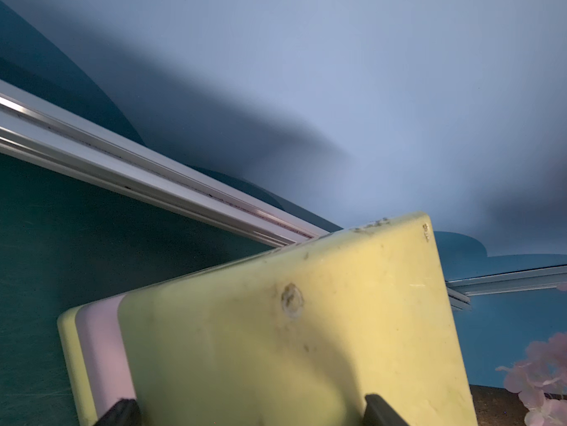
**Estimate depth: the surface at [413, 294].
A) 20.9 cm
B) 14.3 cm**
B

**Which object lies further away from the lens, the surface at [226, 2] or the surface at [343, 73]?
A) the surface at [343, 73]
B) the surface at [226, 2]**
A

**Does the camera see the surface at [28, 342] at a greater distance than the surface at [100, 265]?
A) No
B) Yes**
A

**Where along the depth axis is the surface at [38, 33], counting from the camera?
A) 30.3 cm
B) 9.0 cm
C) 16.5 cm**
C

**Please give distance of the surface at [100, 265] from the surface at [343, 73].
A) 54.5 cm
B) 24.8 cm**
B

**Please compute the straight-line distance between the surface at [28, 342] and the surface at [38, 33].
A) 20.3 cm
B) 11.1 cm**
A

